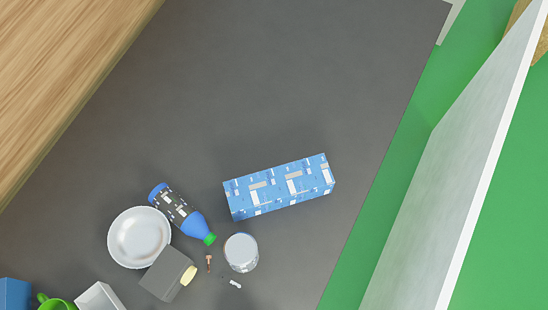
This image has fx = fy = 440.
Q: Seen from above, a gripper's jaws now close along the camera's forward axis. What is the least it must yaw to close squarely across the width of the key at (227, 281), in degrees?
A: 27
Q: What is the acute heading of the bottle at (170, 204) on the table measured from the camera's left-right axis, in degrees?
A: 40
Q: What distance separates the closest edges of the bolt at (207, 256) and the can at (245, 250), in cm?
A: 3.7
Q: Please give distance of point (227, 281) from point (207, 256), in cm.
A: 7.3
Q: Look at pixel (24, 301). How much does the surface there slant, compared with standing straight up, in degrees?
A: 0
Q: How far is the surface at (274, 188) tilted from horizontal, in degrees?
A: 0
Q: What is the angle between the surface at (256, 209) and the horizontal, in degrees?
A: 90
